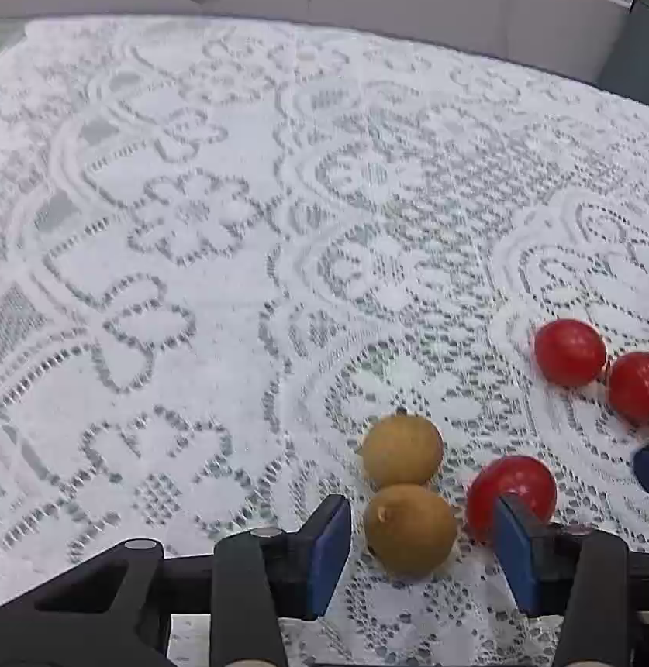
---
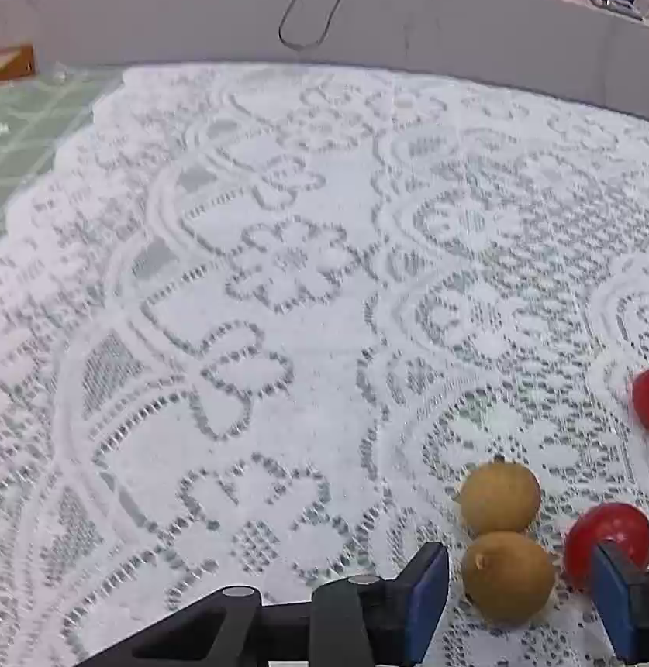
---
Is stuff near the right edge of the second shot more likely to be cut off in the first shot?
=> no
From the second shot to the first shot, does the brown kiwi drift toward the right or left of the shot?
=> left
